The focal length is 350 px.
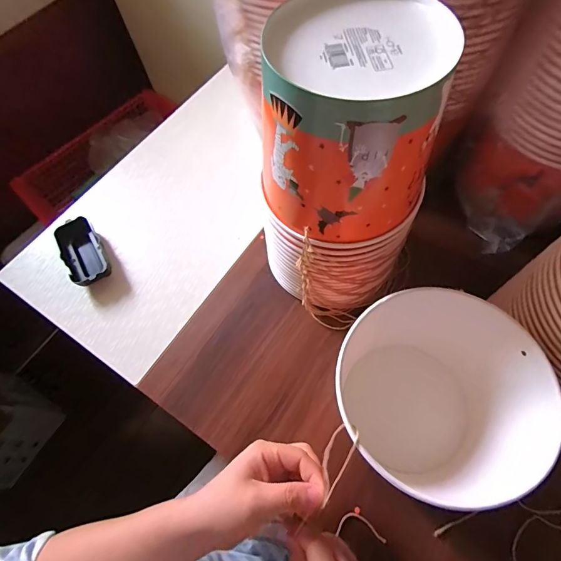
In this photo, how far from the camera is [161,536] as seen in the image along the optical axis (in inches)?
10.96

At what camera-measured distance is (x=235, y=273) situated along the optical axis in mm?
479

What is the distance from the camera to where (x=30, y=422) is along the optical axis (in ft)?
3.23

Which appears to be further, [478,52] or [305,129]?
[478,52]

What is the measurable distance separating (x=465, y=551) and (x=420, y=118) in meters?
0.38

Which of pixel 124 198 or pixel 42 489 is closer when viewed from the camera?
pixel 124 198

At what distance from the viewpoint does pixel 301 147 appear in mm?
245

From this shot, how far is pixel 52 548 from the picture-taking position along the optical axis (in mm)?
318

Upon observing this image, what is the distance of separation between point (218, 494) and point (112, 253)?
0.35 metres

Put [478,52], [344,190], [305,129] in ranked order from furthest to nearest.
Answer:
1. [478,52]
2. [344,190]
3. [305,129]

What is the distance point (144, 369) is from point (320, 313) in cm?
22.7

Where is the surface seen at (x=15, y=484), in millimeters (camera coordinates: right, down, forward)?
(-793, 612, 1040)

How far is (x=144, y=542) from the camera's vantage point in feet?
0.93

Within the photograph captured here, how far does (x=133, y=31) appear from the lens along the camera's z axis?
999 millimetres

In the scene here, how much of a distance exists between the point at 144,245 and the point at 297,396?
1.003ft

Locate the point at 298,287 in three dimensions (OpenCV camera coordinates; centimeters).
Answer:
(2.1, 0.9, 41.4)

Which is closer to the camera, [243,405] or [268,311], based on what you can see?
[243,405]

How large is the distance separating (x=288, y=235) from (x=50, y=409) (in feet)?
3.52

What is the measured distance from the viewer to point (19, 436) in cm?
97.0

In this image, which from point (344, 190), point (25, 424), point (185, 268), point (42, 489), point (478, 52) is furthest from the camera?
point (42, 489)

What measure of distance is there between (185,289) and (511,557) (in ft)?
1.46

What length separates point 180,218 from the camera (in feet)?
1.77

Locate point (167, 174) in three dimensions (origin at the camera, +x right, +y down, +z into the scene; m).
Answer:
(-0.189, -0.178, 0.583)
